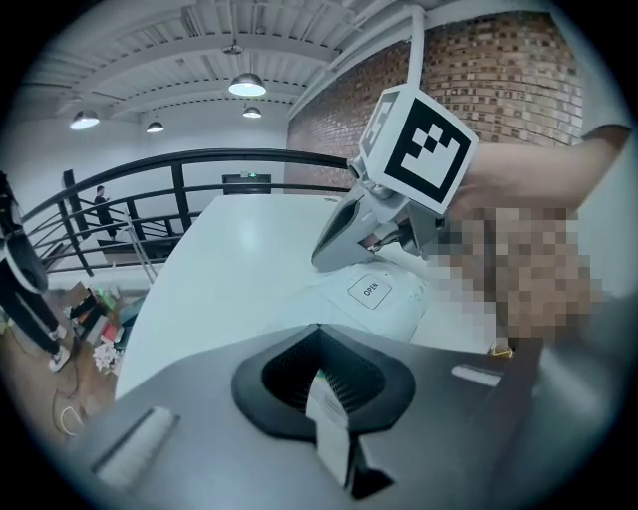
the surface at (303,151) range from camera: 0.91 m
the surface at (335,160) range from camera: 0.99 m
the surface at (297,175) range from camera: 3.90 m
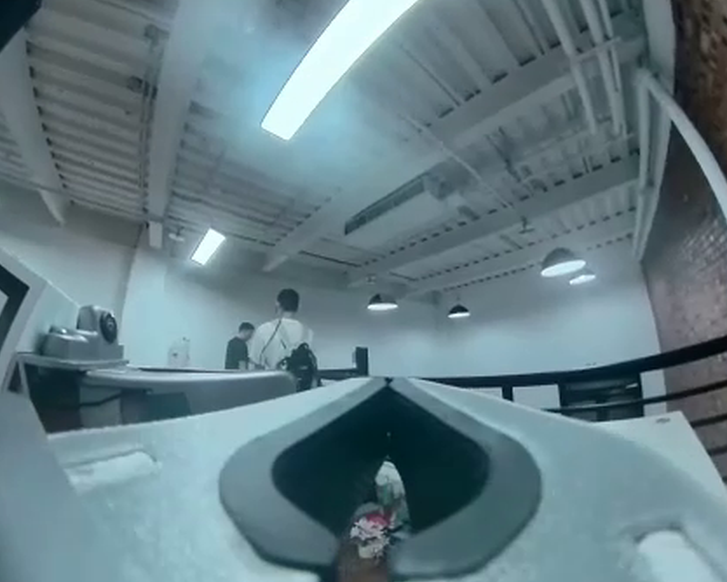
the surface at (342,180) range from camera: 2.73 m
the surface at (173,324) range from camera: 3.74 m
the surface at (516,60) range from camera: 1.24 m
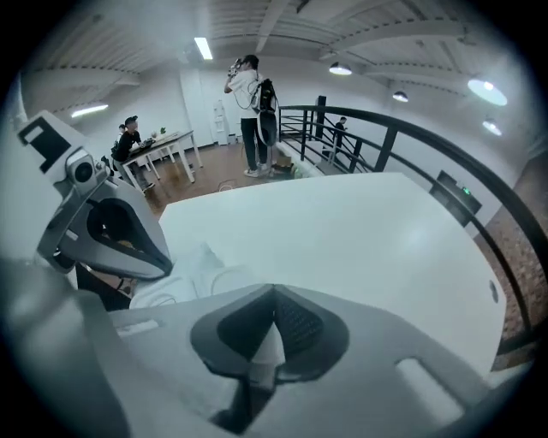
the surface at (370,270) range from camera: 0.15 m
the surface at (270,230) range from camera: 0.20 m
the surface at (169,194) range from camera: 1.81 m
